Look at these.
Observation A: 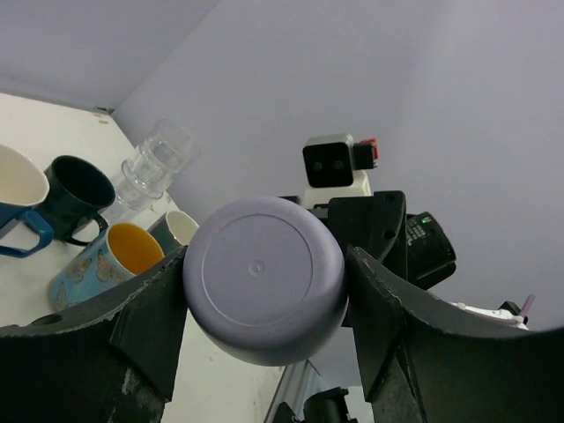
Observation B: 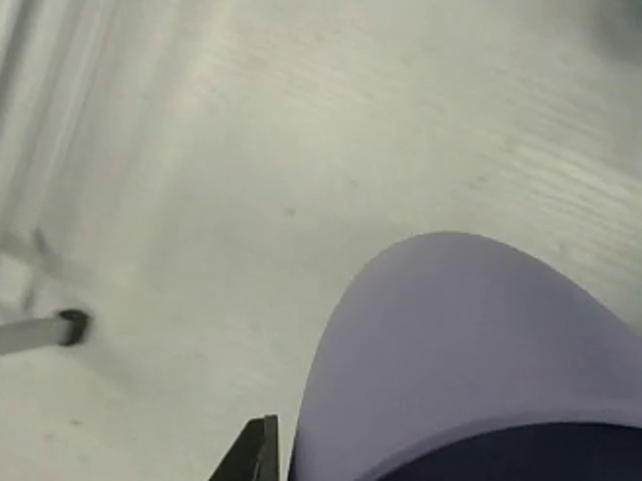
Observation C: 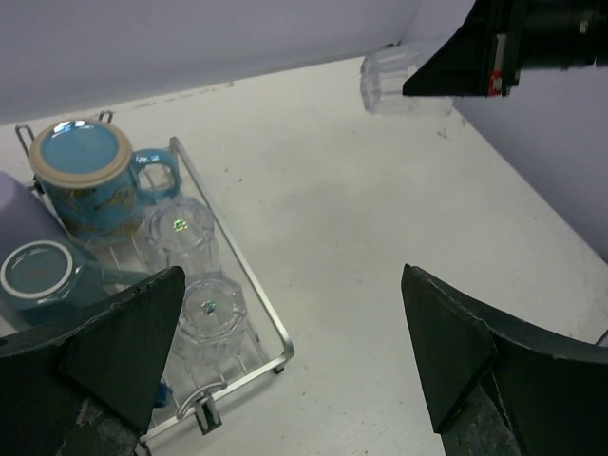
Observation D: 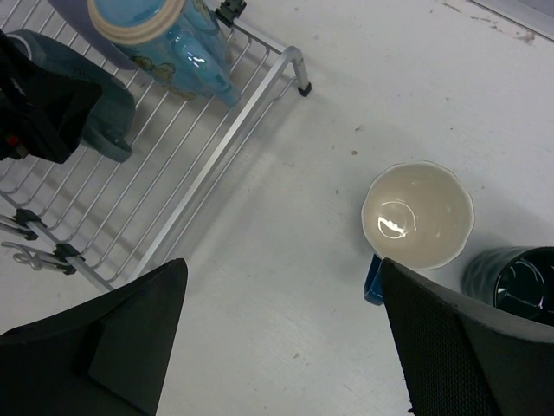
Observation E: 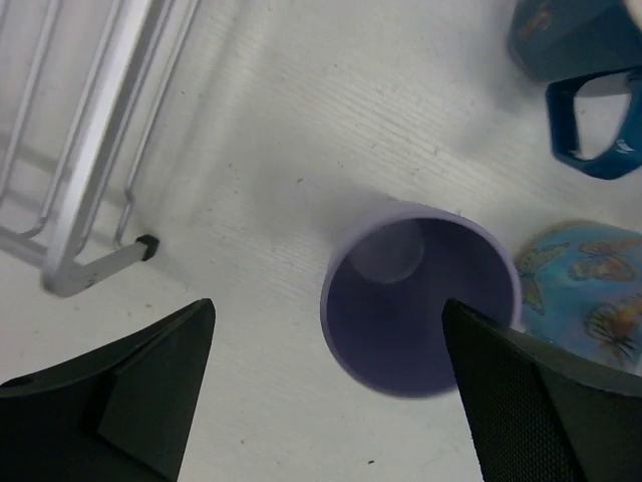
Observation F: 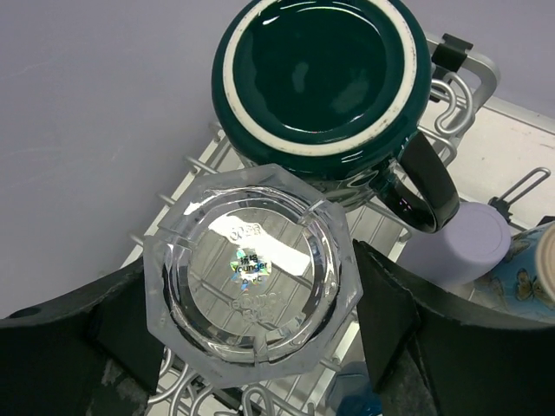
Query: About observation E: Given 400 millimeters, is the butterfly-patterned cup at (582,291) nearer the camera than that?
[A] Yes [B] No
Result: A
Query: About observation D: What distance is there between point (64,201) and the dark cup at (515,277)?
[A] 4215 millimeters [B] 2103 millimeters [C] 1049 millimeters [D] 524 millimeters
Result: D
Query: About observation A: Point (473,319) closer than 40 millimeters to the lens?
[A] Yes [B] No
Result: B
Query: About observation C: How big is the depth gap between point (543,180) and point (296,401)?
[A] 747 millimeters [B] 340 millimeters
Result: B
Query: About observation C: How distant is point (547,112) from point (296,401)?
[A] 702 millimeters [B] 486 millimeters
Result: A
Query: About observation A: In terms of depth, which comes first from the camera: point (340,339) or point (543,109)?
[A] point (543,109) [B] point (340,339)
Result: A
